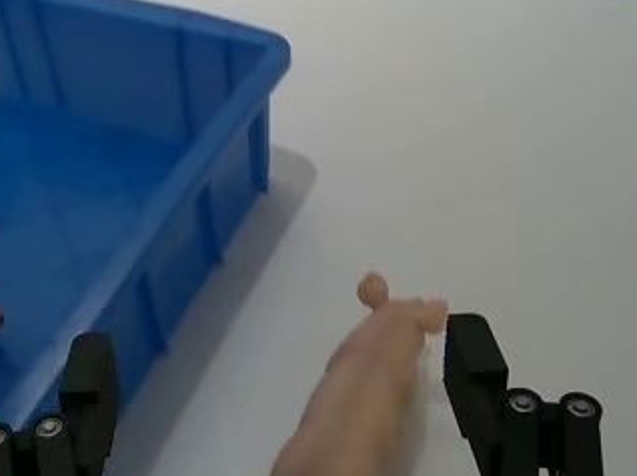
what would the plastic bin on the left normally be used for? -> storing or carrying things
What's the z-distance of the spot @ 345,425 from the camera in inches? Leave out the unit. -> 9.1
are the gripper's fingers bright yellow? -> no, the gripper's fingers are black.
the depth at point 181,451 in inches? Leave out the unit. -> 11.0
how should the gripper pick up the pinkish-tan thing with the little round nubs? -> gently, around its thicker body
